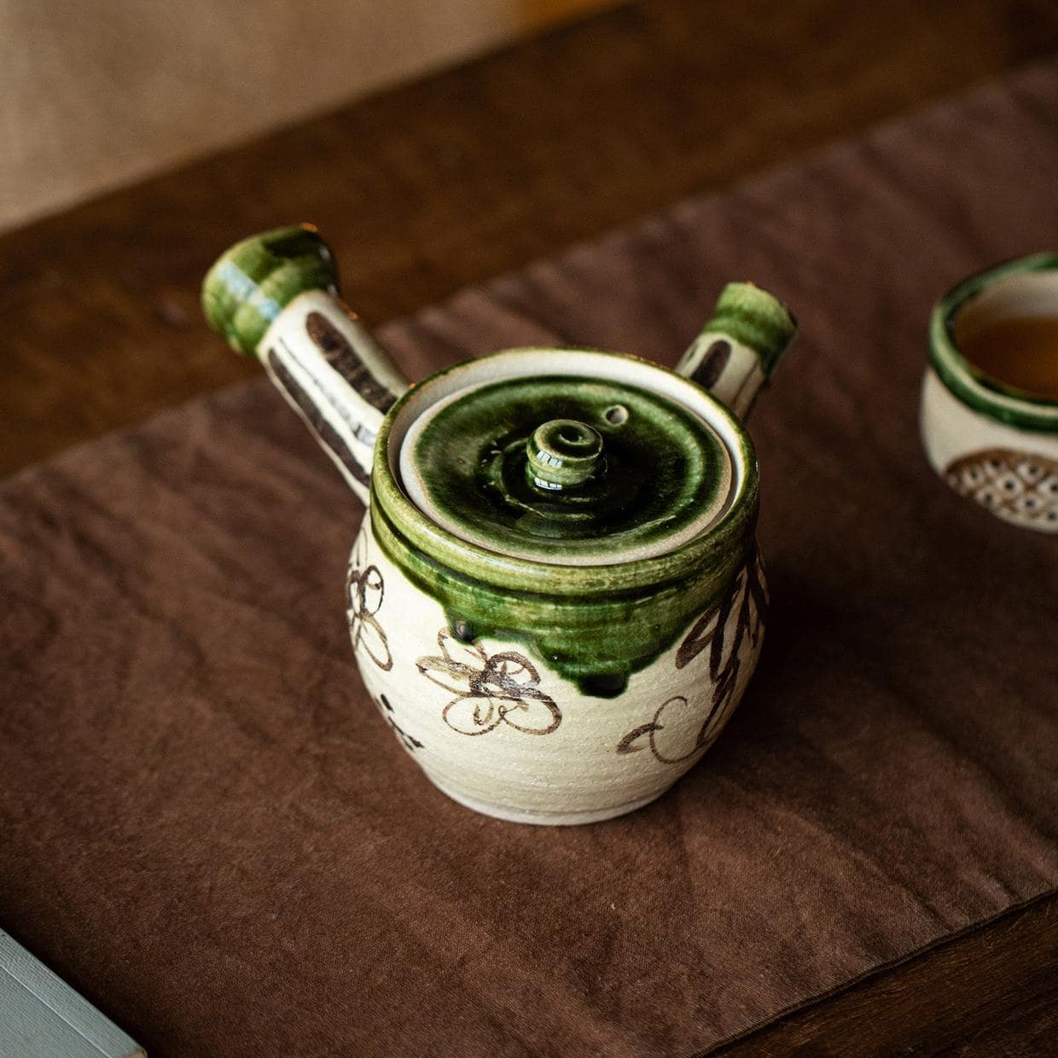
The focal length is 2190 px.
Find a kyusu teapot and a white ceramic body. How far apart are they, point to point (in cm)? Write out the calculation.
Kyusu teapot: pixel (532, 536), depth ≈ 46.9 cm
White ceramic body: pixel (534, 741), depth ≈ 48.3 cm
Difference across the image ≈ 4.5 cm
Depth difference = 48.3 − 46.9 = 1.4 cm
Distance = √(difference across the image² + depth difference²) = √(4.5² + 1.4²) = 4.7 cm
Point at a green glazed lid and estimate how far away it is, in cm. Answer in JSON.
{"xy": [567, 470], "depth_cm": 47.6}
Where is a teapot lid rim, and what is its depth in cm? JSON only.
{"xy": [540, 568], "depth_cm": 45.7}
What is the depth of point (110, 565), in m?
0.609
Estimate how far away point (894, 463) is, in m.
0.648
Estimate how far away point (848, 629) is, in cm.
59.1
